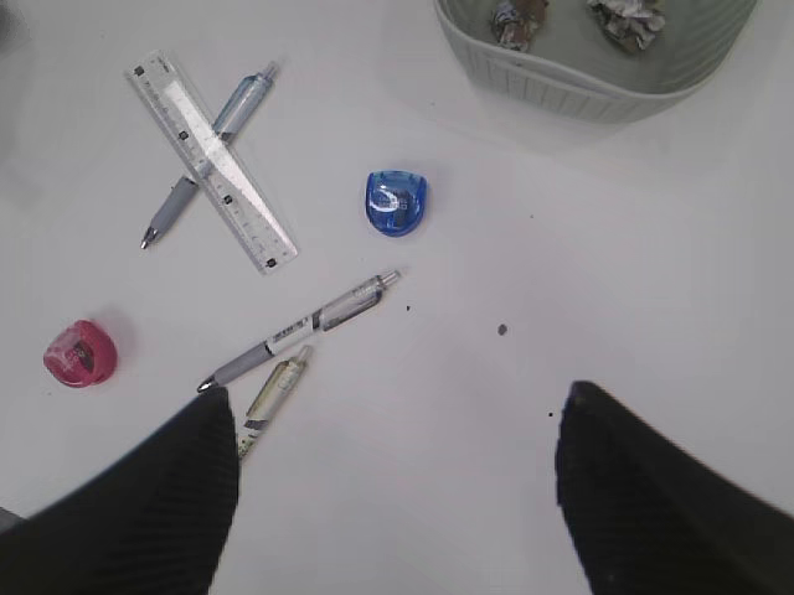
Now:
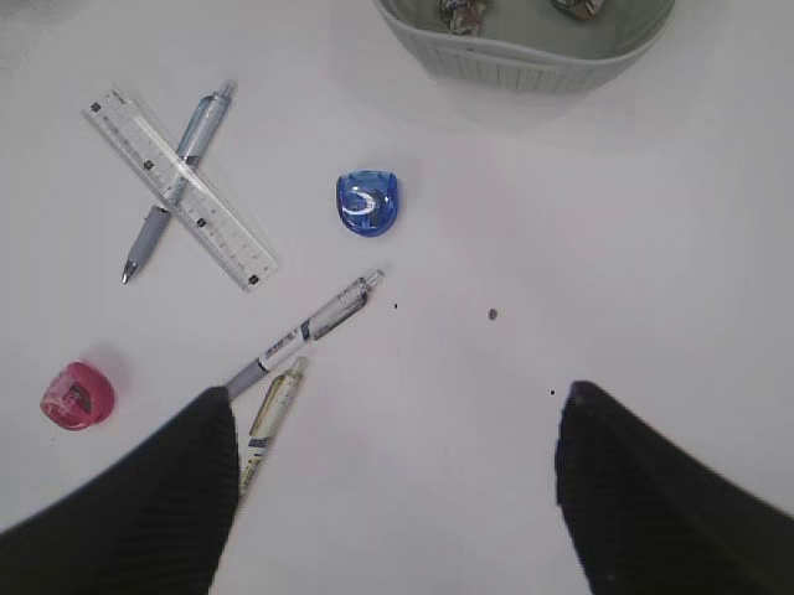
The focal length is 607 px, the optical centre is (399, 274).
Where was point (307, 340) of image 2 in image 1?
[316, 330]
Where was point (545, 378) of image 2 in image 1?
[546, 399]
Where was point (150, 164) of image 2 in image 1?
[185, 135]
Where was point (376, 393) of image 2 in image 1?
[377, 391]
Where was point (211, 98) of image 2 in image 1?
[254, 78]
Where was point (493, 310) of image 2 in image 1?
[503, 326]
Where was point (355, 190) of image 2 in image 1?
[382, 189]
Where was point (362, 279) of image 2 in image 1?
[379, 277]
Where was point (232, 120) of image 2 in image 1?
[272, 103]
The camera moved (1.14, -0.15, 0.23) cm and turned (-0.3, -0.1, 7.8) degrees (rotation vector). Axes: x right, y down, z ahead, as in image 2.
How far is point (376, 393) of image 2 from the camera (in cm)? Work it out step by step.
Match in image 1: (377, 391)
Lens distortion: small
With the camera's turn undone = (377, 391) rotated by (0.3, 0.1, -7.8) degrees = (394, 390)
Parallax in x = 394 - 376 = 18 px
Pixels from centre = 394 - 399 = -5 px
Depth = (focal length × move right - pixels from centre × move ahead) / parallax = (607 × 1.14 - (-5) × 0.23) / 18 = (691.98 - (-1.15)) / 18 = 693.13 / 18 = 38.5 cm
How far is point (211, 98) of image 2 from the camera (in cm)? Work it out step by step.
Match in image 1: (254, 78)
Lens distortion: small
With the camera's turn undone = (254, 78) rotated by (0.3, 0.1, -7.8) degrees = (229, 96)
Parallax in x = 229 - 211 = 18 px
Pixels from centre = 229 - 399 = -170 px
Depth = (focal length × move right - pixels from centre × move ahead) / parallax = (607 × 1.14 - (-170) × 0.23) / 18 = (691.98 - (-39.1)) / 18 = 731.08 / 18 = 40.6 cm
